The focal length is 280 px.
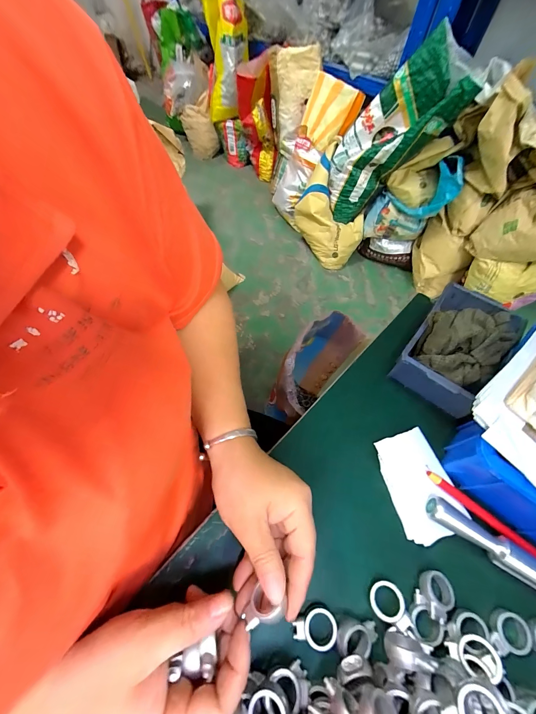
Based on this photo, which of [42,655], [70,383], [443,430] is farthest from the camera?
[443,430]

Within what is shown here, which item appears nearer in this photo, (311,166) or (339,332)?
(339,332)

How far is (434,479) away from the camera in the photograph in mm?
270

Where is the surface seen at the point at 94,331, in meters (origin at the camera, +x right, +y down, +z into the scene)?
(-0.083, -0.012, 0.132)

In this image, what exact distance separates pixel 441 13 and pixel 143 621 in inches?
65.65

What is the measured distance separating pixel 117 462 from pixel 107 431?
0.023 m

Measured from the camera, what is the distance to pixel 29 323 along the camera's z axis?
0.370 ft

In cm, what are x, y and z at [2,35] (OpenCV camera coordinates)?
(-8.7, -10.6, 9.1)

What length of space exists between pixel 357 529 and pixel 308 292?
1212 millimetres

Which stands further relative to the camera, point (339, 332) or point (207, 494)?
point (339, 332)

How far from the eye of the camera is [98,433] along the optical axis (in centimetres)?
15.5

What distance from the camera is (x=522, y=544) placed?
245 mm

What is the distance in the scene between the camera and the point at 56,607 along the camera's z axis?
0.530 feet

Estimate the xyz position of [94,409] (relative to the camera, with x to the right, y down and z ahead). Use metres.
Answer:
(-0.094, 0.028, 0.150)

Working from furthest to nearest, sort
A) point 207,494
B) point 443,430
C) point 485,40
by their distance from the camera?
point 485,40 > point 207,494 > point 443,430

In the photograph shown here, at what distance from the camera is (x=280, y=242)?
61.98 inches

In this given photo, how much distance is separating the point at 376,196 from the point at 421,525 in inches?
56.12

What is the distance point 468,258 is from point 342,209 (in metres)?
0.607

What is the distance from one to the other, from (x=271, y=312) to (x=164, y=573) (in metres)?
1.139

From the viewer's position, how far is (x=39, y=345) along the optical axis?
11.9cm

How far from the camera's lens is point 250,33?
186.0 centimetres

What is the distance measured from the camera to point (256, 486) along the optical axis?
209 millimetres

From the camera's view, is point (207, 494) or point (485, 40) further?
point (485, 40)
